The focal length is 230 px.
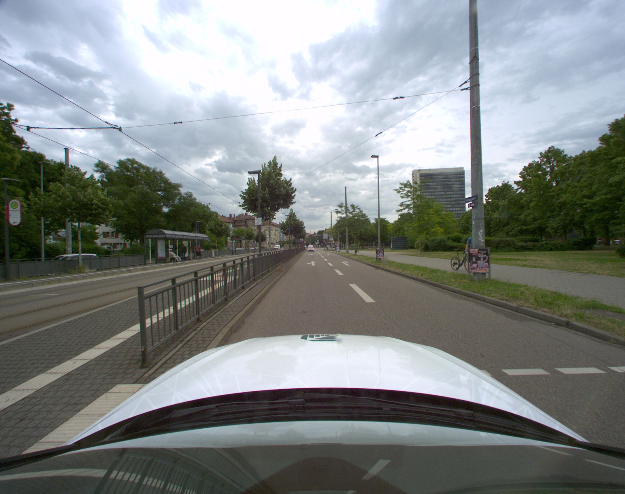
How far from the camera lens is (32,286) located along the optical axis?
366 inches

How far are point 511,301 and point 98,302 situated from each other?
11.1 meters

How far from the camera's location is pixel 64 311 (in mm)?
5827

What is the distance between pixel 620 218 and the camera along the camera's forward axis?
2057 centimetres

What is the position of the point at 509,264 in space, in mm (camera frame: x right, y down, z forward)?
(10227, 1016, 12428)

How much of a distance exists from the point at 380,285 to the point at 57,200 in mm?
38744

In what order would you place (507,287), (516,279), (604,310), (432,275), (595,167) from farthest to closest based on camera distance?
1. (595,167)
2. (432,275)
3. (516,279)
4. (507,287)
5. (604,310)

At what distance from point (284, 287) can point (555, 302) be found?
7171 millimetres

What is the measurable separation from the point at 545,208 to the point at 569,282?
35.5 meters

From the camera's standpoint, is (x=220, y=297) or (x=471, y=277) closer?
(x=220, y=297)

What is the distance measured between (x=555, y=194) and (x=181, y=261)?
41872 mm

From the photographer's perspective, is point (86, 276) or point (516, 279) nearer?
point (516, 279)

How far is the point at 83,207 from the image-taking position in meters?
13.2

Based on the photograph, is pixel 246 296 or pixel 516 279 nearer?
pixel 246 296

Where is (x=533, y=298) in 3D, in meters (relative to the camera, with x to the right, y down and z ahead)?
(5.31, 1.28, 5.74)

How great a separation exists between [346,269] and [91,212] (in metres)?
14.9

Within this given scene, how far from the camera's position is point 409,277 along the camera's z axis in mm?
10890

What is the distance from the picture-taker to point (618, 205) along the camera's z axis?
1881cm

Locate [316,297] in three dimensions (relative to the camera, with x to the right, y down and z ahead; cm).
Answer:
(0, 149, 689)

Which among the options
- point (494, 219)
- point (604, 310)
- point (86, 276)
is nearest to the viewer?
point (604, 310)

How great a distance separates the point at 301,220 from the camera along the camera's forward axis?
3443cm

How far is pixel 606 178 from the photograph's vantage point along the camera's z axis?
1914 cm

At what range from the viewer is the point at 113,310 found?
506cm
